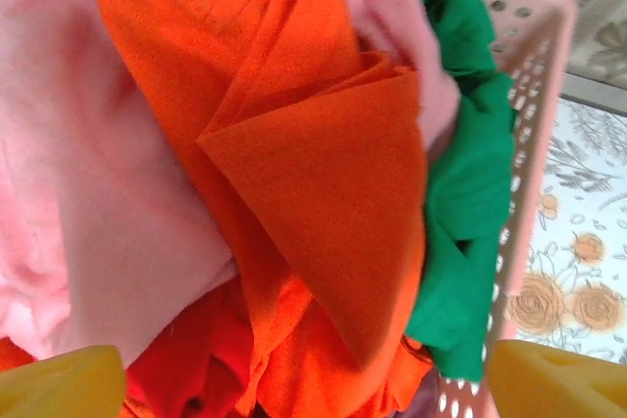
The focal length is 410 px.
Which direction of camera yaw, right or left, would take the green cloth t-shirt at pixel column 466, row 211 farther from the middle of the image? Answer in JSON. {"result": "left"}
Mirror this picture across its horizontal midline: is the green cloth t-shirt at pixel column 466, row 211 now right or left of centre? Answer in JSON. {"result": "right"}
